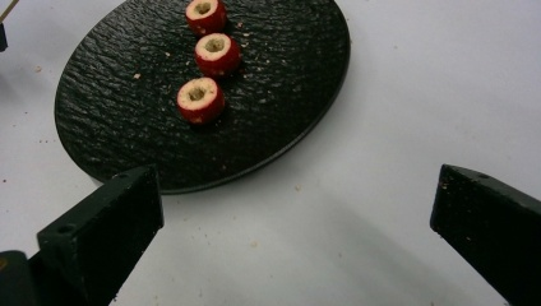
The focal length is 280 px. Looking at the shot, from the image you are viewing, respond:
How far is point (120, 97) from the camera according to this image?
200 millimetres

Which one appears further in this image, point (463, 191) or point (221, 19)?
point (221, 19)

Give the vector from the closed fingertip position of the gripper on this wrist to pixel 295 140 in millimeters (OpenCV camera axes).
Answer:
(5, -13, 35)

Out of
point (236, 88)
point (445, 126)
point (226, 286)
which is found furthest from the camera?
point (236, 88)

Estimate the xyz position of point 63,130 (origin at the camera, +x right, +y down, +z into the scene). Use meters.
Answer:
(-0.134, -0.014, 0.179)

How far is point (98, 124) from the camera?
0.185m

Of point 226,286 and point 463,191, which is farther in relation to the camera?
point 226,286

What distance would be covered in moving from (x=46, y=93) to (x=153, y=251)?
0.594ft

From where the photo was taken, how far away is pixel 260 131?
0.530ft

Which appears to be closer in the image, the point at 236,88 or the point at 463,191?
the point at 463,191

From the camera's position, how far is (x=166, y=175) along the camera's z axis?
154mm

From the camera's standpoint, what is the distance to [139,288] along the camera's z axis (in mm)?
147

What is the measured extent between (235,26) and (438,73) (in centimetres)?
15.0

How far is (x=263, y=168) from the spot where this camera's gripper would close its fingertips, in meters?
0.058

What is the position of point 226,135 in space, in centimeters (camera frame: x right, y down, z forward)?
(-2.6, -1.0, 16.7)

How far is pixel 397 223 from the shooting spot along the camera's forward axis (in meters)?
0.142

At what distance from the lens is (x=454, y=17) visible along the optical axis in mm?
201

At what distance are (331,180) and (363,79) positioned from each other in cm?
7.7

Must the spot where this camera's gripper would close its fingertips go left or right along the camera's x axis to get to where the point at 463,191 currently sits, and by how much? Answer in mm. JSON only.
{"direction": "right", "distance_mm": 43}

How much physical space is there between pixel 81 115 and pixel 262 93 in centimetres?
12.5

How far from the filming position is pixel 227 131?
6.67 inches

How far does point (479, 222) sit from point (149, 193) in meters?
0.090

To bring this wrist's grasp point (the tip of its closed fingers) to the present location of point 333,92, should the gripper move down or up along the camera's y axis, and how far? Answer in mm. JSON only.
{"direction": "up", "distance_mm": 41}

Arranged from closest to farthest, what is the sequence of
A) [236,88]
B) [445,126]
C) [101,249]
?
[101,249] < [445,126] < [236,88]

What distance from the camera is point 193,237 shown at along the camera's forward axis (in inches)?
6.12

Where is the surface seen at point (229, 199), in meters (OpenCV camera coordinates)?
(-0.024, 0.027, 0.163)

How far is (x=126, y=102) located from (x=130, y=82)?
0.067ft
